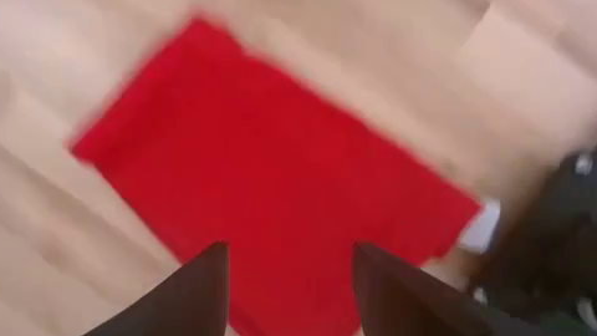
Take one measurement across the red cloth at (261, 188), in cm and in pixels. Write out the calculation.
Real span ≈ 15.0 cm
Edges: (180, 262), (346, 112)
Span in pixels = √((346 - 180)² + (262 - 112)²) = 224 px
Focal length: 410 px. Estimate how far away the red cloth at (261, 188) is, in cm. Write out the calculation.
Distance from the camera = focal length × real span / span in pixels = 410 × 15.0 / 224 = 27.5 cm
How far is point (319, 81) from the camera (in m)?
0.276
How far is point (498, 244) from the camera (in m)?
0.271
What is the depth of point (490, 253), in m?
0.270
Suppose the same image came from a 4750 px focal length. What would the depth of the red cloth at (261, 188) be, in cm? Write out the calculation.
Distance from the camera = focal length × real span / span in pixels = 4750 × 15.0 / 224 = 318.1 cm
